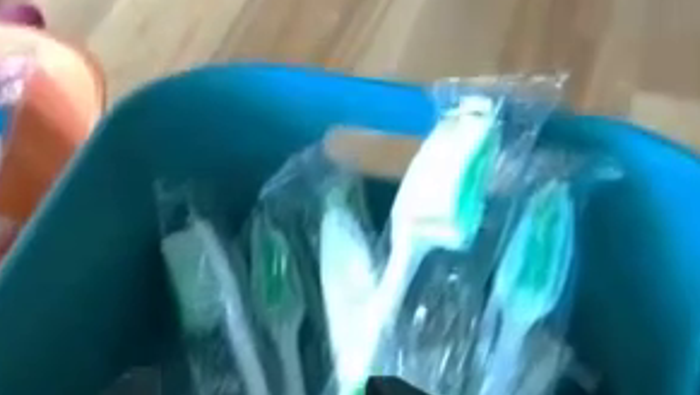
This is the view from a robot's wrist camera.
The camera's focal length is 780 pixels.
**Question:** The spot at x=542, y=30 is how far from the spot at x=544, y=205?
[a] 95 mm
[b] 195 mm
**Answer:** b

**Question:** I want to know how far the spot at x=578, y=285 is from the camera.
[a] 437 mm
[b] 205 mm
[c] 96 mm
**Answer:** b

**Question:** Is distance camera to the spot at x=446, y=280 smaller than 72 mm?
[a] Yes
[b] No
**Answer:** b

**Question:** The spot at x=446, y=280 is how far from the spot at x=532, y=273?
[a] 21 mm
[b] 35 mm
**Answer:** a

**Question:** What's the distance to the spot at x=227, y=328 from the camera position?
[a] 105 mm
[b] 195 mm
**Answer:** b

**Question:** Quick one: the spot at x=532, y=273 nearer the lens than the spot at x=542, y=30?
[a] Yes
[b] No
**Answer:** a

